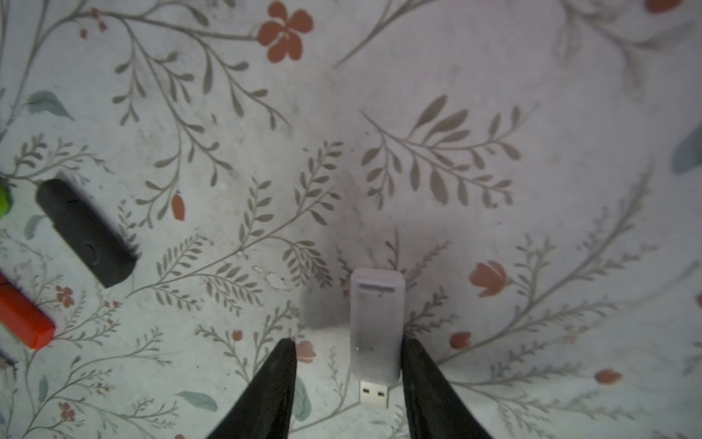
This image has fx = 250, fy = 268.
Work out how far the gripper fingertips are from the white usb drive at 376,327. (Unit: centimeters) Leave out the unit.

1.6

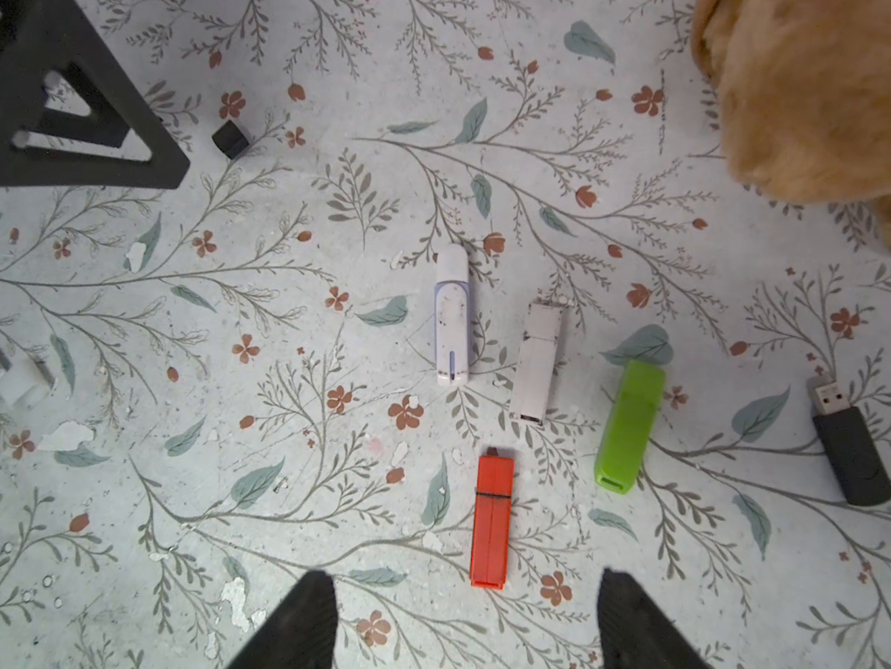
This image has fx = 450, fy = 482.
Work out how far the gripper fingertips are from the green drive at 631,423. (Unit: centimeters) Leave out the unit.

14.0

